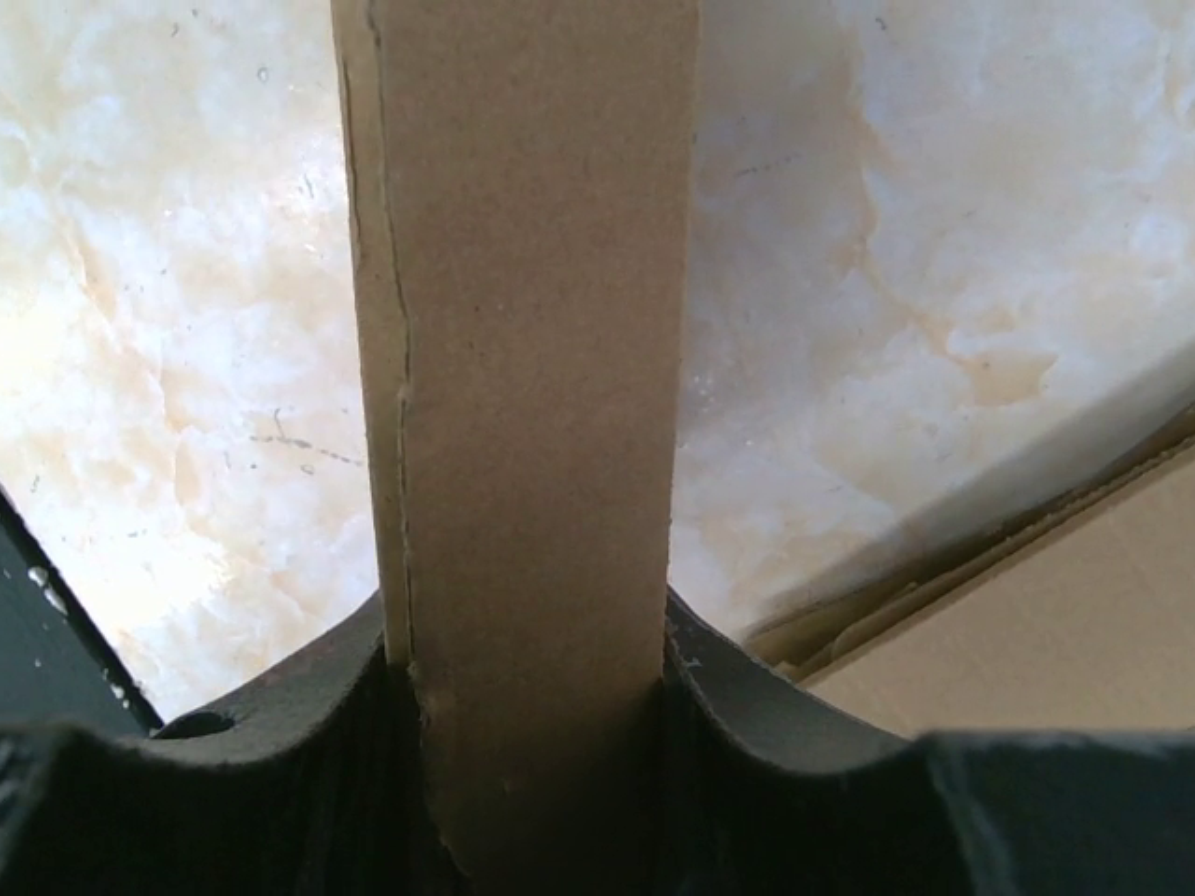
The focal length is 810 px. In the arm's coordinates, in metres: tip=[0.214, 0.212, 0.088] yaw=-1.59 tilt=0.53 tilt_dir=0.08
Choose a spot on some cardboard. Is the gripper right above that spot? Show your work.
Cardboard: pixel (516, 98)
Where the gripper would land: (531, 564)
Offset right in the picture ≈ 0.004 m
Offset up in the picture ≈ 0.075 m
Picture right, in the arm's axes = (cos(yaw), sin(yaw)) = (cos(-1.59), sin(-1.59)) = (-0.019, -1.000)
Picture up, in the arm's axes = (-sin(yaw), cos(yaw)) = (1.000, -0.019)
Move = offset right * picture right + offset up * picture up = 0.004 * (-0.019, -1.000) + 0.075 * (1.000, -0.019) = (0.075, -0.005) m
New position = tip + move = (0.214, 0.212) + (0.075, -0.005) = (0.289, 0.207) m
Length of the move = sqrt(0.075^2 + (-0.005)^2) = 0.075 m
Lined up (within 0.02 m)? 0.075 >= 0.02, so no
